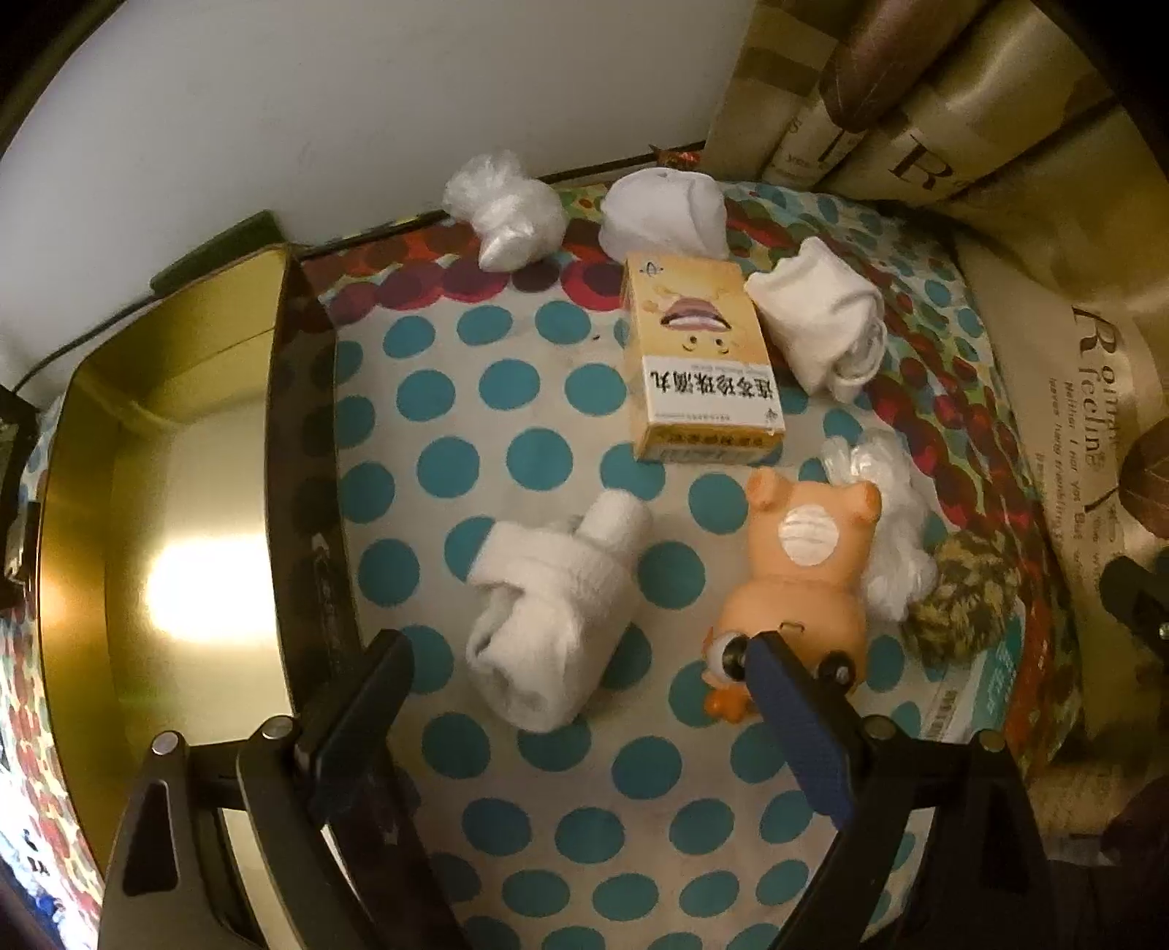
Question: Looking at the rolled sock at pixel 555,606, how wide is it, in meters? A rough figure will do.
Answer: 0.04

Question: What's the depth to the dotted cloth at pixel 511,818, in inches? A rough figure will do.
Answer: 5

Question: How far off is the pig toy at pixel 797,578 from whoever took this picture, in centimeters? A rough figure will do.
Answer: 12

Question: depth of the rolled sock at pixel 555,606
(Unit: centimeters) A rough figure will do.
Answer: 11

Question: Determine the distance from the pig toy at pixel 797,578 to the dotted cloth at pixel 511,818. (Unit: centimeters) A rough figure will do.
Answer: 12

